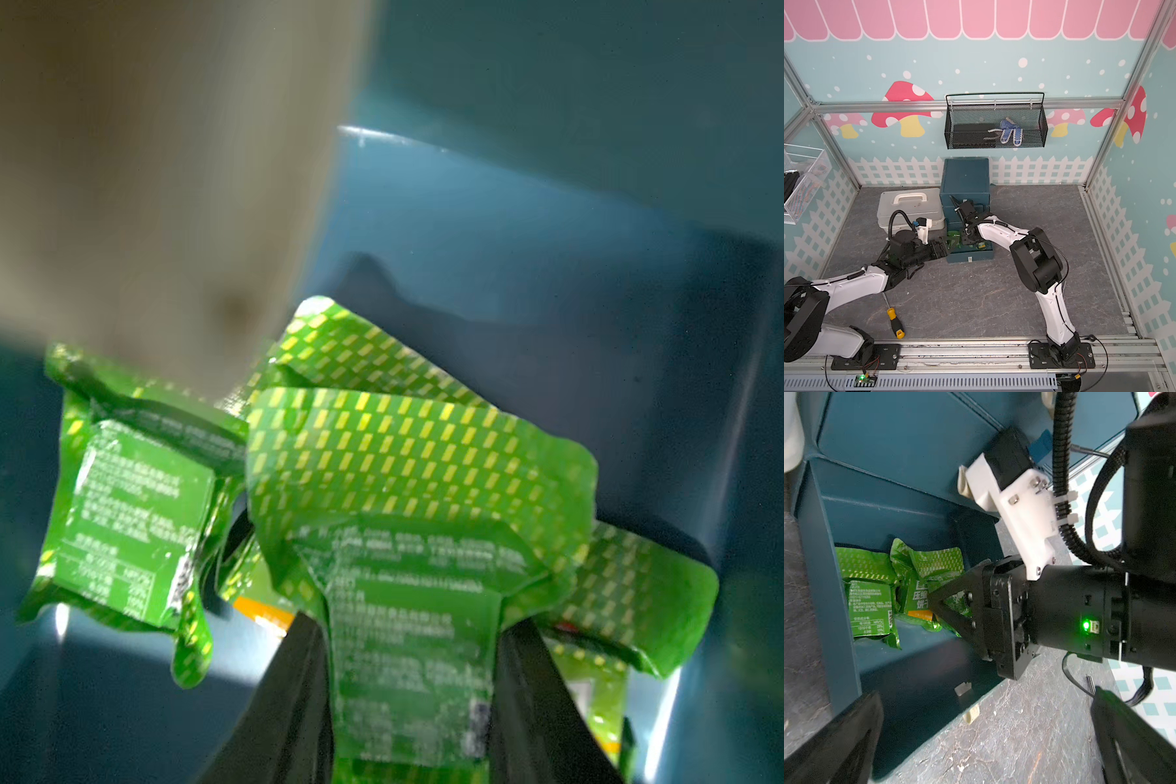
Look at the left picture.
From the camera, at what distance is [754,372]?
0.110 m

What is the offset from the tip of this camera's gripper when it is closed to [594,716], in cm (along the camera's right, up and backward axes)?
(4.3, -2.1, -0.5)

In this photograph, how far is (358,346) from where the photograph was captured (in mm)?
107

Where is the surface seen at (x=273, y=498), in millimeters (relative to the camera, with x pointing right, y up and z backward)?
(-21, -18, -80)

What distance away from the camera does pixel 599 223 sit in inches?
4.46

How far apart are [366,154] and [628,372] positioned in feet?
0.291

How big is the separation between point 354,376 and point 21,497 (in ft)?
0.310

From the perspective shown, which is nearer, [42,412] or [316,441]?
[316,441]

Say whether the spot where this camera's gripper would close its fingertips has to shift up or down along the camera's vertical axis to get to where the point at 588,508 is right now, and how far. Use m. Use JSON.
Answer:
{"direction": "up", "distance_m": 0.028}

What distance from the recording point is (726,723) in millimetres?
105

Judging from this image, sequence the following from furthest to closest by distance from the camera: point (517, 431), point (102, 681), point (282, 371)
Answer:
point (102, 681)
point (282, 371)
point (517, 431)

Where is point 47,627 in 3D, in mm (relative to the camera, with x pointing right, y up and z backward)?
(-100, -64, -133)

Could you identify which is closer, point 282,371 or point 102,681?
point 282,371

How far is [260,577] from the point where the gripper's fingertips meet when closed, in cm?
3.8

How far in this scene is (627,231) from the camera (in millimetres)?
113

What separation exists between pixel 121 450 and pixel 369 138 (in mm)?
98

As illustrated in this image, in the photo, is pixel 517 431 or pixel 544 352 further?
pixel 544 352

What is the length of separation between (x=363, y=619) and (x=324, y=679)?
14mm

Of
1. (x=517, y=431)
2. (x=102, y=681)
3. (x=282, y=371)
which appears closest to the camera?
(x=517, y=431)

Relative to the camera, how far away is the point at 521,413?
0.118m

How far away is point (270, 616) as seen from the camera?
10.9 cm

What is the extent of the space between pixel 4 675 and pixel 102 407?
77 millimetres

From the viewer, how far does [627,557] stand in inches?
4.13

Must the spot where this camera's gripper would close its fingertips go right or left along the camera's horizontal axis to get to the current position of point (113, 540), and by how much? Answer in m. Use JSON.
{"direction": "left", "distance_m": 0.072}

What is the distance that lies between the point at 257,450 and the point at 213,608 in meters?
0.075

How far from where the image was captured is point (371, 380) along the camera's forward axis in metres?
0.105

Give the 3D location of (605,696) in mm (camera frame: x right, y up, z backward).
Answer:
(49, -65, -102)
